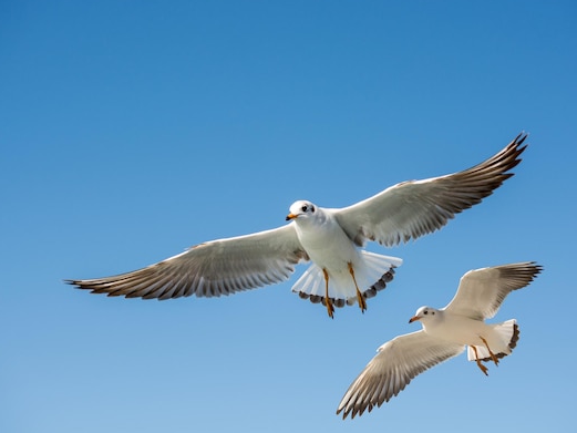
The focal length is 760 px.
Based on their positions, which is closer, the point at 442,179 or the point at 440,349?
the point at 442,179

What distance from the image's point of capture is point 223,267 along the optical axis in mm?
9129

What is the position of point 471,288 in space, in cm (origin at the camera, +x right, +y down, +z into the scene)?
(213, 84, 880)

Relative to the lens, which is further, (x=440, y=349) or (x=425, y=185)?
(x=440, y=349)

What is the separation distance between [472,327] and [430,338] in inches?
27.8

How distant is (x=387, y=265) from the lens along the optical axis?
873 centimetres

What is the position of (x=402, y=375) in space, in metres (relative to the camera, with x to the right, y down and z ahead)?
(1.47, 2.05, 9.71)

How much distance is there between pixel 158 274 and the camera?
892cm

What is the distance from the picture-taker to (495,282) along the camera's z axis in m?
8.79

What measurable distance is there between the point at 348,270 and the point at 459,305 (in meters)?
1.40

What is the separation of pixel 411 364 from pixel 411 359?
2.8 inches

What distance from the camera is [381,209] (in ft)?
27.5

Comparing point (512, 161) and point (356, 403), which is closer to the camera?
point (512, 161)

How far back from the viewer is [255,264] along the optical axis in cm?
923

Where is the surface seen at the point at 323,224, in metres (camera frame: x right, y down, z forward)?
(0.38, 0.08, 8.17)

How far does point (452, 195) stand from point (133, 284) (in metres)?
3.79

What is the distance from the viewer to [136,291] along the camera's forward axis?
8.85 metres

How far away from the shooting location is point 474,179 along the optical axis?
26.5 ft

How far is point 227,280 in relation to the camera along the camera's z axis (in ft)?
30.3

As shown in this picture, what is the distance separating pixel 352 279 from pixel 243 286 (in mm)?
1379

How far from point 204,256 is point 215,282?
486 mm
